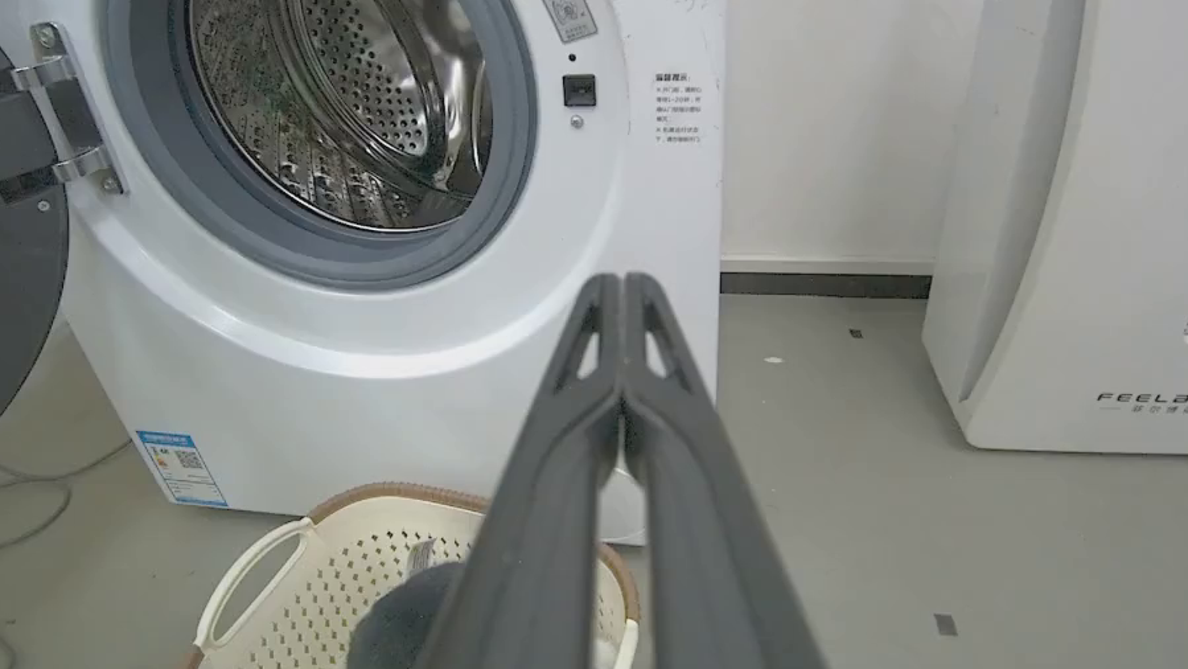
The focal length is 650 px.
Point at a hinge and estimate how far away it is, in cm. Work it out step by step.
Position in the image: (46, 78)
Endpoints: (29, 33), (84, 176)
Size in pixels = √((84 − 29)² + (176 − 33)²) = 153 px
Actual size ≈ 11.4 cm
Distance from the camera = focal length × actual size / size in pixels = 650 × 11.4 / 153 = 48.4 cm
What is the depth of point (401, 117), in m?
0.882
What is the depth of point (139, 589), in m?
0.667
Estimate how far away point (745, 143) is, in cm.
95.6
